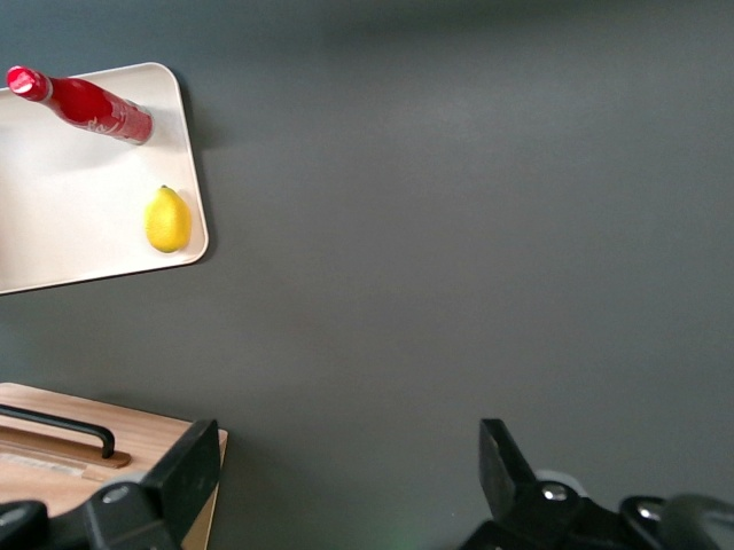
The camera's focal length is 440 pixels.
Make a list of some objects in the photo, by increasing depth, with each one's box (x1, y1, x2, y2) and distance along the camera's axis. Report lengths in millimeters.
red bottle: [7, 66, 153, 144]; 451 mm
wooden box: [0, 383, 217, 550]; 498 mm
yellow lemon: [145, 186, 192, 253]; 560 mm
white tray: [0, 63, 209, 294]; 595 mm

